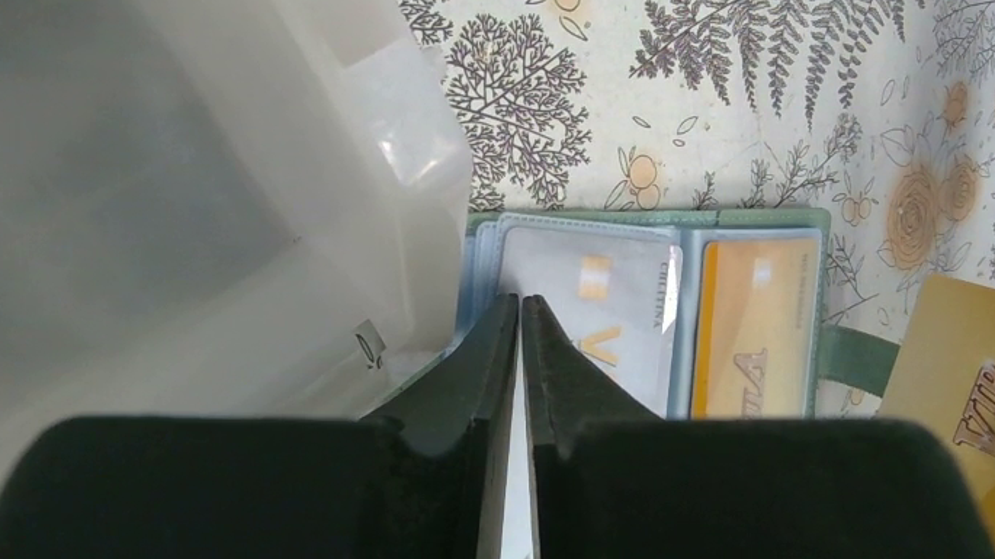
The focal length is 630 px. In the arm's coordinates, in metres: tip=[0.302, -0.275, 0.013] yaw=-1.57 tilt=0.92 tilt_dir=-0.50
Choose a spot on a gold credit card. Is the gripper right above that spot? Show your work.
Gold credit card: pixel (758, 272)
Going straight down, the gripper lands at: (501, 300)
Error right in the image ≈ 0.085 m
Error up in the image ≈ 0.001 m
Image right, in the arm's axes = (cos(yaw), sin(yaw)) = (cos(-1.57), sin(-1.57)) = (0.001, -1.000)
Image up, in the arm's axes = (-sin(yaw), cos(yaw)) = (1.000, 0.001)
Move = error right * image right + error up * image up = 0.085 * (0.001, -1.000) + 0.001 * (1.000, 0.001) = (0.001, -0.085) m
Goal = tip + move = (0.302, -0.275) + (0.001, -0.085) = (0.303, -0.360) m
Length of the move = sqrt(0.001^2 + (-0.085)^2) = 0.085 m
Lined up (within 0.02 m)? 0.085 >= 0.02, so no
